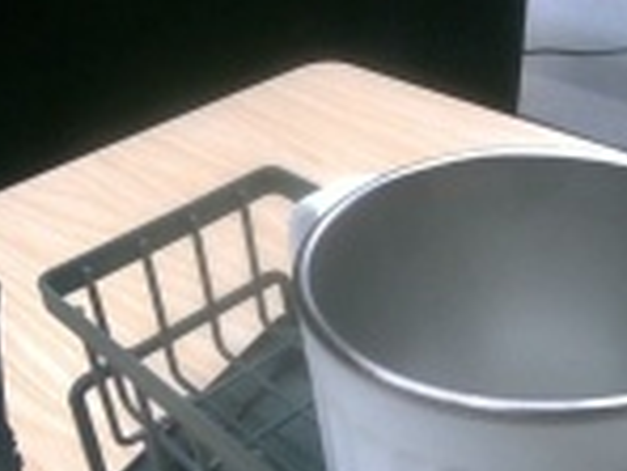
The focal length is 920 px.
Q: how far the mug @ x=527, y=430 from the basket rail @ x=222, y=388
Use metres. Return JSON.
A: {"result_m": 0.179}
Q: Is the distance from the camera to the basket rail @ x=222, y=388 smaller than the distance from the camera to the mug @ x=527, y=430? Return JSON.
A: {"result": false}
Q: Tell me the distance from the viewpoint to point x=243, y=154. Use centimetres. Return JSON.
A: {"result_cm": 55.2}
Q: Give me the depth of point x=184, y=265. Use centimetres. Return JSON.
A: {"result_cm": 45.7}
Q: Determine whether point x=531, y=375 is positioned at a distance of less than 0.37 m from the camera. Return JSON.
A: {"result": true}
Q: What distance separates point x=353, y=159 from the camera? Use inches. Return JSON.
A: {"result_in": 21.1}
